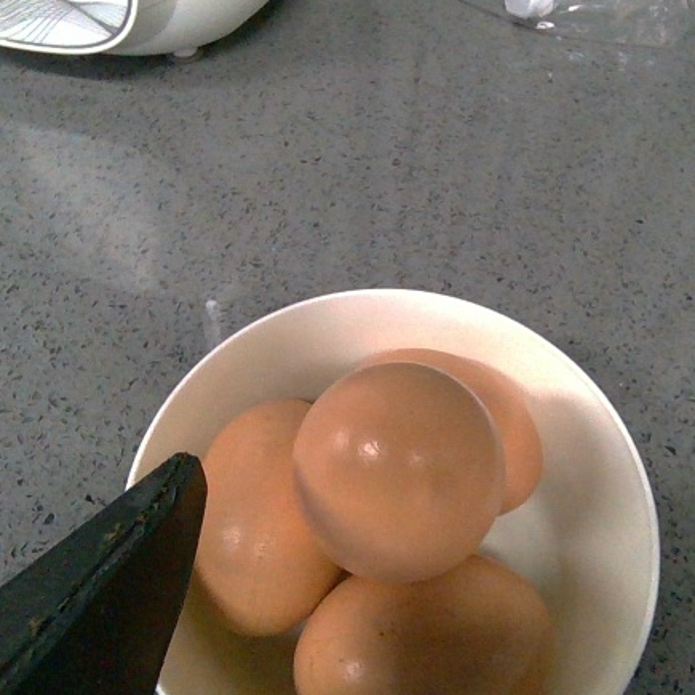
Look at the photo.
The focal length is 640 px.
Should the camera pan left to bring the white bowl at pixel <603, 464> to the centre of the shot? no
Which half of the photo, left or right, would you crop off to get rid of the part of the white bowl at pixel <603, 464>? right
